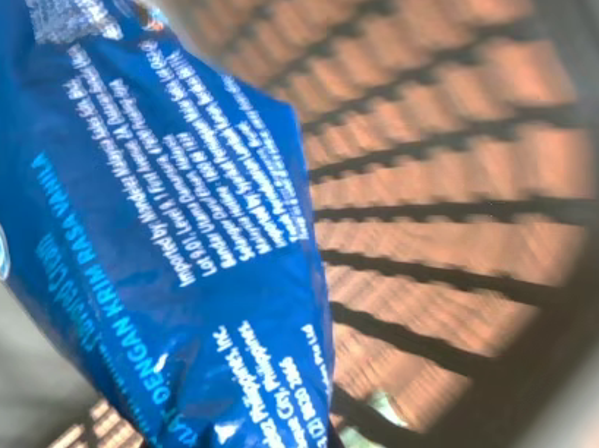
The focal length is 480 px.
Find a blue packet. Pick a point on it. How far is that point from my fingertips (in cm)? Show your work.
Where the fingertips would meet: pixel (229, 415), depth: about 9.5 cm
Blue packet: pixel (123, 174), depth: about 7.5 cm
Forward = object depth - fingertip depth = 7.5 - 9.5 = -2.0 cm
Right of the fingertips: about -1.6 cm
Down from the fingertips: about -4.5 cm
Straight-line distance = sqrt(forward^2 + right^2 + down^2) = sqrt((-2.0)^2 + (-1.6)^2 + (-4.5)^2) = 5.2 cm
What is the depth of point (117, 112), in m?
0.078
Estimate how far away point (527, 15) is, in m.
0.165
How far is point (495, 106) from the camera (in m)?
0.193
